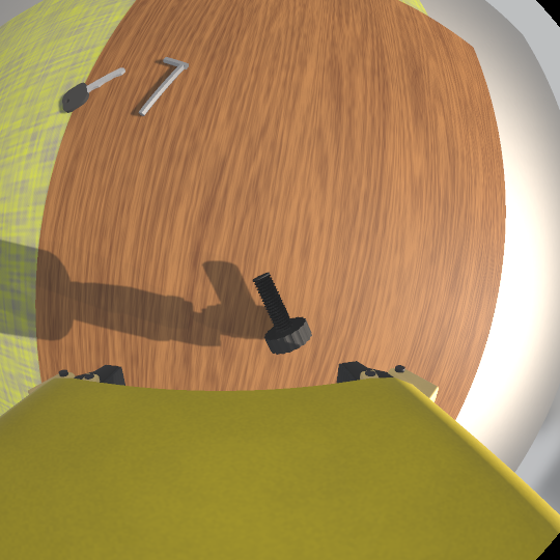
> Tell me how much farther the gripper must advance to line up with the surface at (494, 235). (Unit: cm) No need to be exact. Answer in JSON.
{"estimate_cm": 4}
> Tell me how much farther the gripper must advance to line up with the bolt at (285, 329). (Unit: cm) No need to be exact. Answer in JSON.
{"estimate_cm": 2}
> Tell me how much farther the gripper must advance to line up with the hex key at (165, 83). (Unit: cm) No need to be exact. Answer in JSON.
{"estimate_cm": 3}
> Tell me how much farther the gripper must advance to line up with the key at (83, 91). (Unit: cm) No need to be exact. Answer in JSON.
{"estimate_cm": 4}
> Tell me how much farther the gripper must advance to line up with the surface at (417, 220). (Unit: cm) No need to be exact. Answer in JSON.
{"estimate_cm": 4}
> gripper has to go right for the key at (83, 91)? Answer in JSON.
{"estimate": false}
